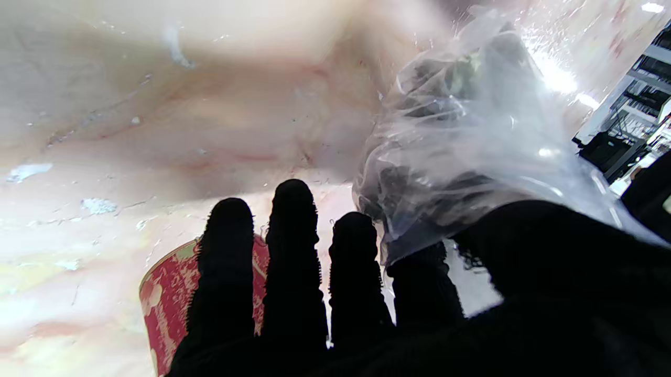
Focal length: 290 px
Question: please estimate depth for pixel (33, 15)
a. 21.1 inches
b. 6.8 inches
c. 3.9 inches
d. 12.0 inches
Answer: c.

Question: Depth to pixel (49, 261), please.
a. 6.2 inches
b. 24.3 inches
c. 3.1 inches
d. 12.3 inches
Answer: a.

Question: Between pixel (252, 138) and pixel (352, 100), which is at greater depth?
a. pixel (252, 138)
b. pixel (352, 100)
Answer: b.

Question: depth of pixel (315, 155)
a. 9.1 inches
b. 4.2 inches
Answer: a.

